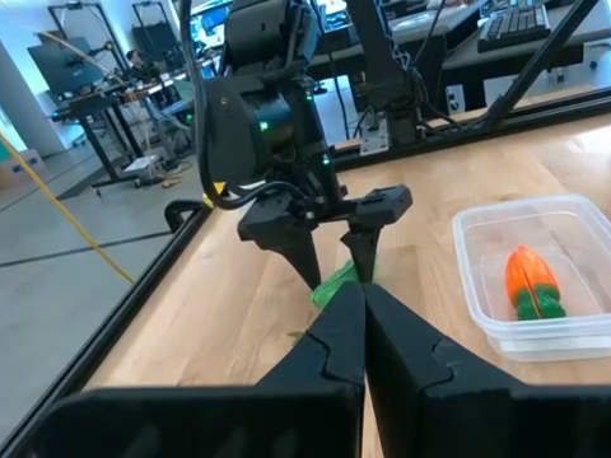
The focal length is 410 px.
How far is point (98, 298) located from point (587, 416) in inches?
114.57

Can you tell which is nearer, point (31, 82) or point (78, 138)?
point (31, 82)

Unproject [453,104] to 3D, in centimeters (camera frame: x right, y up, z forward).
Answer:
(37.7, 31.5, 102.6)

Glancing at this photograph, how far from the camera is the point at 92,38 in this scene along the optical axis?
187.90 inches

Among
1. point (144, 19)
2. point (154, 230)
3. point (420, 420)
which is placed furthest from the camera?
point (144, 19)

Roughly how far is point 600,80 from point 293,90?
2.343 ft

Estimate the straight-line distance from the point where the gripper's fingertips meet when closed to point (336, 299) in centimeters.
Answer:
1.7

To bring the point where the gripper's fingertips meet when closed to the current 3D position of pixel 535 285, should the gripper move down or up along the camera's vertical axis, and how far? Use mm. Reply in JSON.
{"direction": "down", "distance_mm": 24}

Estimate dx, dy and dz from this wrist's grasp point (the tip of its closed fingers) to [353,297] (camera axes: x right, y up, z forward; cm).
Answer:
(-0.5, 0.4, -1.3)

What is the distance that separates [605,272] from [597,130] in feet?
1.222

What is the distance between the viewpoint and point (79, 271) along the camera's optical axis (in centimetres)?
304.9

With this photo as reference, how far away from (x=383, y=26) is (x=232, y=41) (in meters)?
0.329

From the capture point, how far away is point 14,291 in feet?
10.072

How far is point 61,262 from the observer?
3297 mm

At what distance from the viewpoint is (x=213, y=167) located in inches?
12.93

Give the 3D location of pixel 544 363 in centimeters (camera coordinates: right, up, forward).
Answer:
(17.5, -9.8, 28.9)

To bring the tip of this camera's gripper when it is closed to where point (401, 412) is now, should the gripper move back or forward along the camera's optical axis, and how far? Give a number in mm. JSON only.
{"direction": "back", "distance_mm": 38}

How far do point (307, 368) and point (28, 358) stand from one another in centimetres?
270.9

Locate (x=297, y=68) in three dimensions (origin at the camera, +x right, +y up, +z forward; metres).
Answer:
(-0.006, 0.129, 0.332)

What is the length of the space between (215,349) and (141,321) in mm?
138

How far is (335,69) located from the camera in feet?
3.791

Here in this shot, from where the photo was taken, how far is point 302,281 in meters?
0.479

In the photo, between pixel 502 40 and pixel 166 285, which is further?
pixel 502 40

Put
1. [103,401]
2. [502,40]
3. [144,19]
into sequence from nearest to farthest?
[103,401]
[502,40]
[144,19]

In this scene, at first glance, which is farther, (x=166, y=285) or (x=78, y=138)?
(x=78, y=138)

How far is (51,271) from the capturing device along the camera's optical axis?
3201 millimetres

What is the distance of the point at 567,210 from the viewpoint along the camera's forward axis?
0.370 metres
